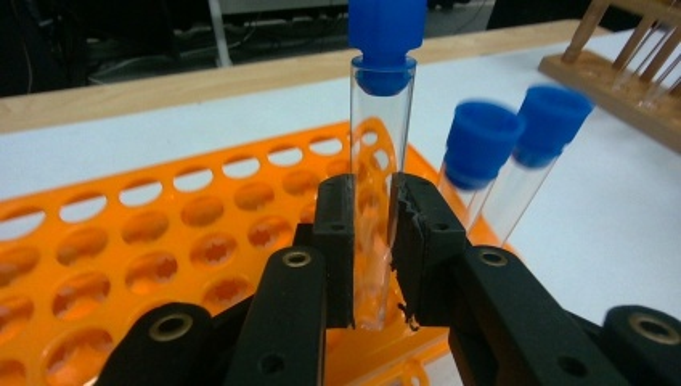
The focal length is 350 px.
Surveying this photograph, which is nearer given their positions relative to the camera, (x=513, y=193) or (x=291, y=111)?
(x=513, y=193)

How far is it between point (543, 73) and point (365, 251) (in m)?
0.377

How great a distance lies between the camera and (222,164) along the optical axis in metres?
0.169

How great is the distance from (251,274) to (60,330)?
61 millimetres

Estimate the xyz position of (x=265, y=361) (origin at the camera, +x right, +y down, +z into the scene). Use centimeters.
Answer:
(-1.1, 2.4, 4.9)

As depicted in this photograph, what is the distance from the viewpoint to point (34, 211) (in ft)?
0.475

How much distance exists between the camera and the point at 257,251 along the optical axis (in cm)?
13.5

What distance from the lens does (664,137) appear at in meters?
0.284

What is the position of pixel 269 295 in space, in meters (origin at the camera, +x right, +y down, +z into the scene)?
(-0.013, 0.018, 0.061)

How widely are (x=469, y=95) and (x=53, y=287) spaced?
326 millimetres

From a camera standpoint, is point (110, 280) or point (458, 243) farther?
point (110, 280)

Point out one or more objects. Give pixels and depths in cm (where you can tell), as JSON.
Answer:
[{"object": "orange rack", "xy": [161, 242], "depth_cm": 13.6}, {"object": "clear test tube", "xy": [381, 185]}]

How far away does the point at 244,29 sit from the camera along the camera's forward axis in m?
1.880

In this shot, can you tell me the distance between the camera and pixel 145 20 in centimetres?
135.8

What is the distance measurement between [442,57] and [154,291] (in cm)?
41.4

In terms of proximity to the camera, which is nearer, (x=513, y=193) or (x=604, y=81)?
(x=513, y=193)

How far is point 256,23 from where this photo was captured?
6.300 feet

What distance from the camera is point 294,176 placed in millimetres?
167
